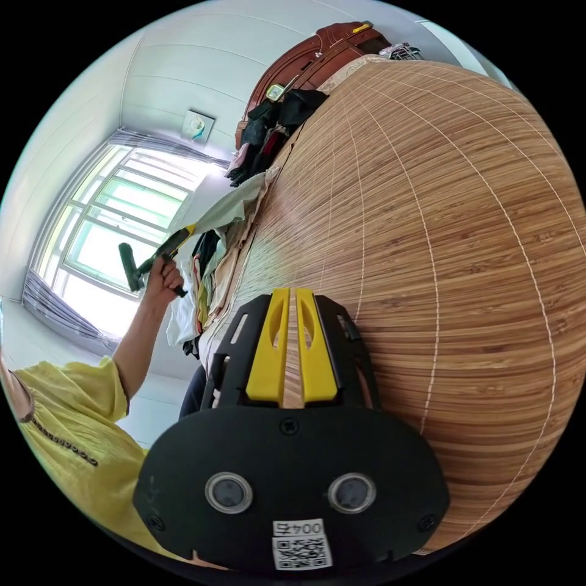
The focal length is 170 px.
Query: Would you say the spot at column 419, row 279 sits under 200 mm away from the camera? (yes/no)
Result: yes
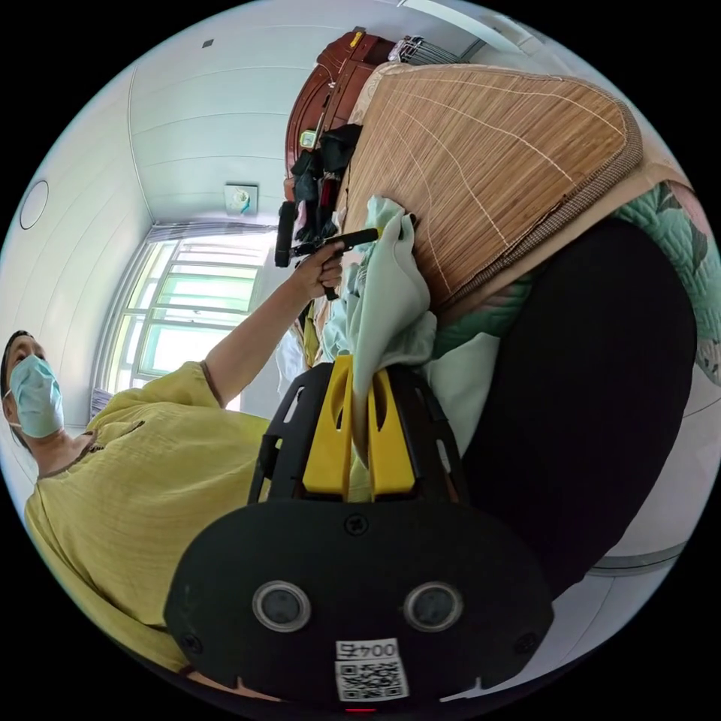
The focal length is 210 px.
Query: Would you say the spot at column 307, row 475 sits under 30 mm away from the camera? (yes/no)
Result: no
